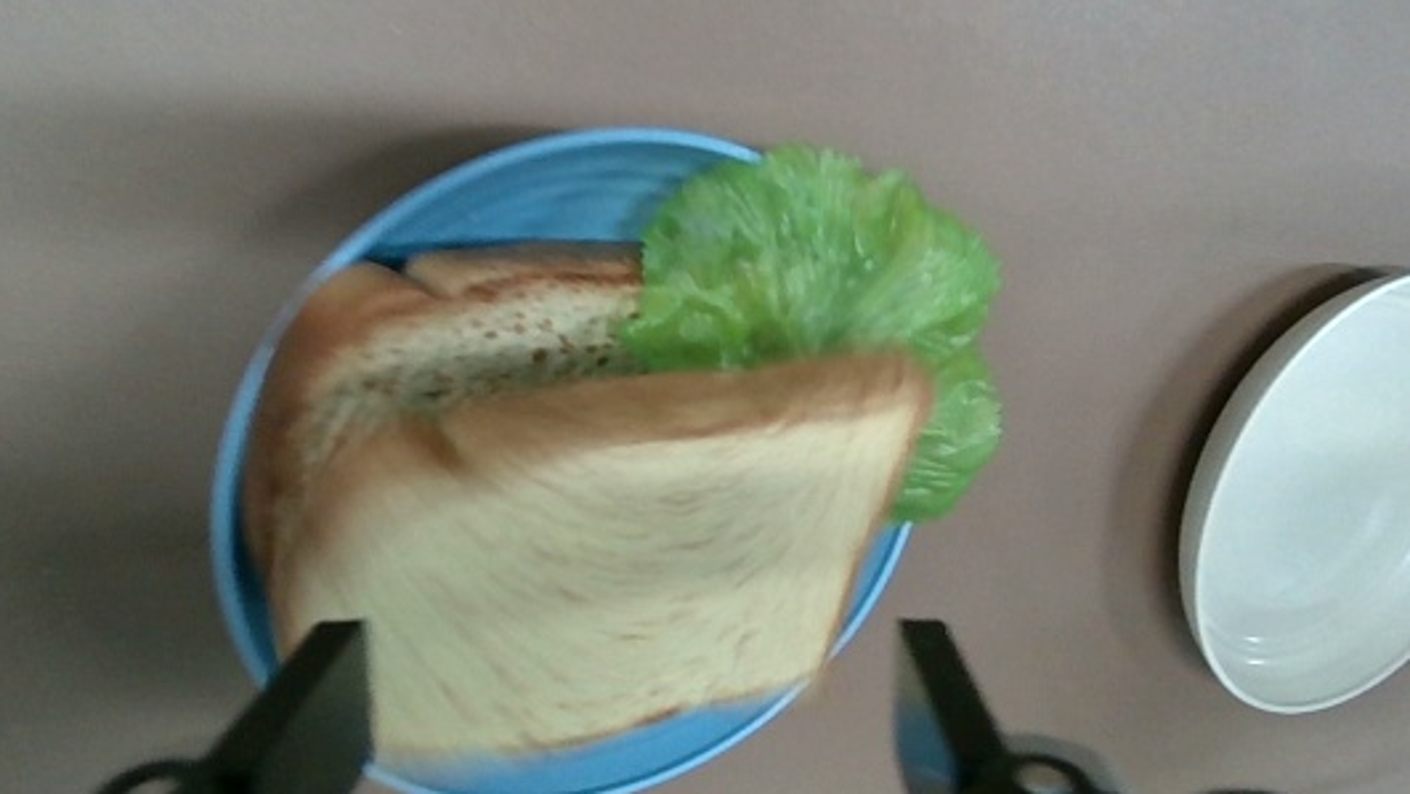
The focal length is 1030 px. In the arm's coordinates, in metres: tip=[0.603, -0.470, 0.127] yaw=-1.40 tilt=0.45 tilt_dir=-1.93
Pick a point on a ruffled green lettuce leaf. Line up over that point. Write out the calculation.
Ruffled green lettuce leaf: pixel (821, 280)
Spot straight below the gripper: (557, 511)
Gap right in the image ≈ 0.083 m
Gap up in the image ≈ 0.023 m
Image right, in the arm's axes = (cos(yaw), sin(yaw)) = (cos(-1.40), sin(-1.40)) = (0.170, -0.985)
Image up, in the arm's axes = (-sin(yaw), cos(yaw)) = (0.985, 0.170)
Move = gap right × image right + gap up × image up = 0.083 × (0.170, -0.985) + 0.023 × (0.985, 0.170) = (0.037, -0.078) m
New position = tip + move = (0.603, -0.470) + (0.037, -0.078) = (0.640, -0.548) m
Length of the move = √(0.037² + (-0.078)²) = 0.086 m
Lined up to begin with (within 0.02 m)? 0.086 ≥ 0.02, so no
